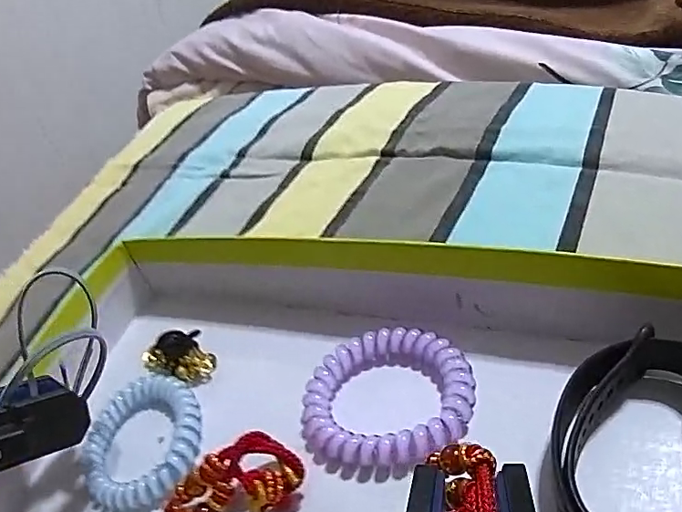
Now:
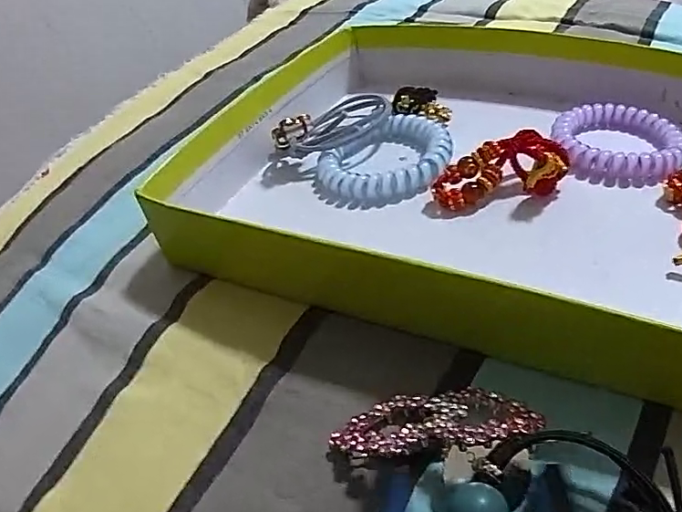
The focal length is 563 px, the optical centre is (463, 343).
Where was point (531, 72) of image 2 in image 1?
[300, 285]
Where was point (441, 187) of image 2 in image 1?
[174, 509]
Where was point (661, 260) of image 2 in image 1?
out of view
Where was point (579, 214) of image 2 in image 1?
out of view
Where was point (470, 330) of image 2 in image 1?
out of view
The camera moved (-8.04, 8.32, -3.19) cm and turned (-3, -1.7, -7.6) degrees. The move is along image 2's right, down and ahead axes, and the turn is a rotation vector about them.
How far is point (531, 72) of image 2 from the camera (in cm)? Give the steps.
Match in image 1: (300, 285)
Lens distortion: too large to triangulate
Estimated depth ≈ 23.2 cm
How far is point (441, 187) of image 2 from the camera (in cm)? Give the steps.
Match in image 1: (174, 509)
Lens distortion: too large to triangulate
Estimated depth ≈ 18.7 cm
